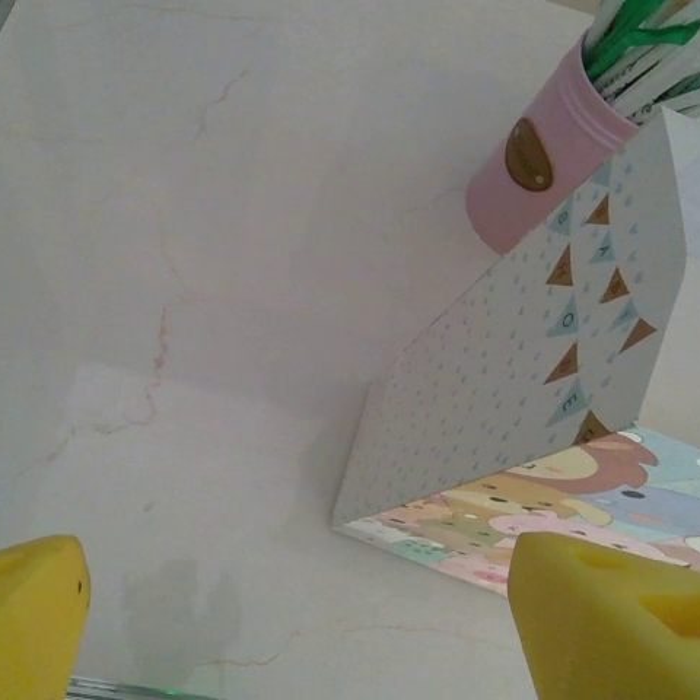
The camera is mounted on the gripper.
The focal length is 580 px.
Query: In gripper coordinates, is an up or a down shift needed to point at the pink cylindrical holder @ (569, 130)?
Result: up
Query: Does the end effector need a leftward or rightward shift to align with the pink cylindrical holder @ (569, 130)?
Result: right
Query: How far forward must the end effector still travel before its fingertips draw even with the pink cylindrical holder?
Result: 33.1 cm
